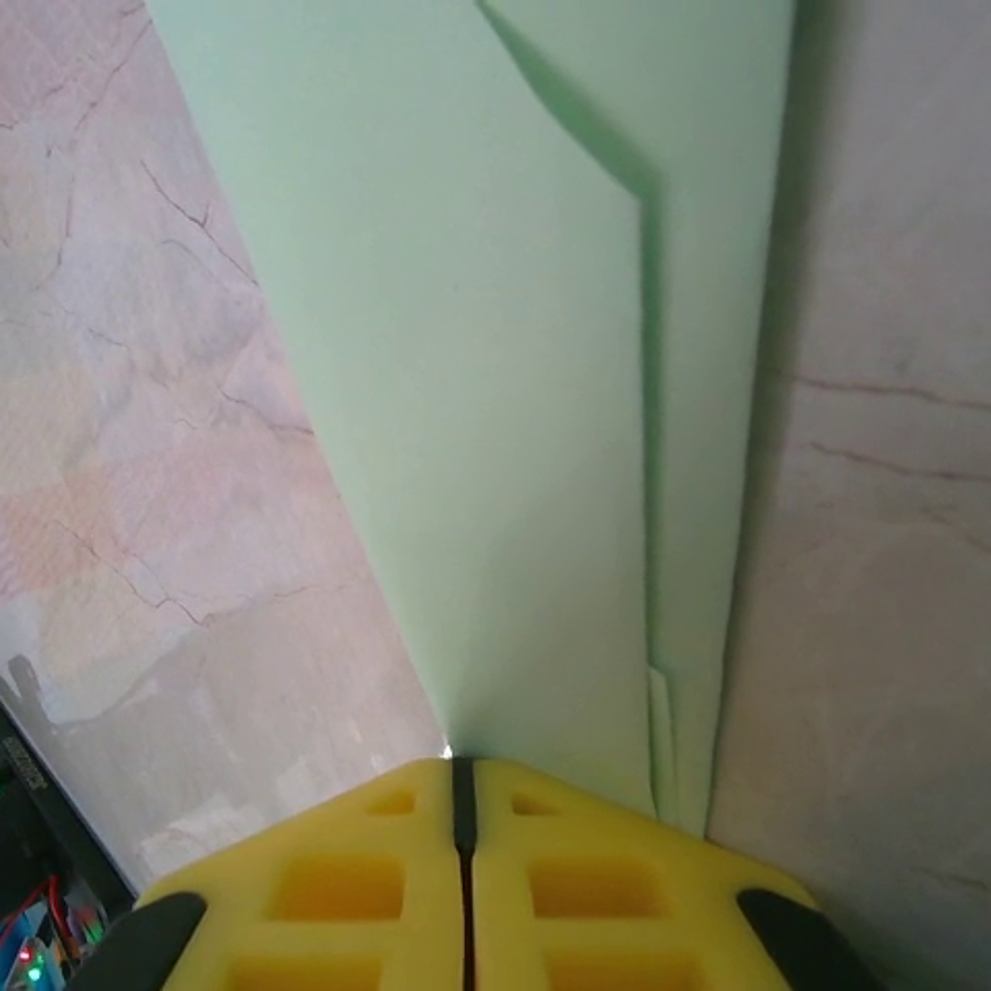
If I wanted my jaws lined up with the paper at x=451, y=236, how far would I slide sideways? Should be 2 mm to the left.
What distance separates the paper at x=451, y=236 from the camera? The paper at x=451, y=236 sits about 69 mm away.
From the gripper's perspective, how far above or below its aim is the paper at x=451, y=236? A correction of 62 mm up.
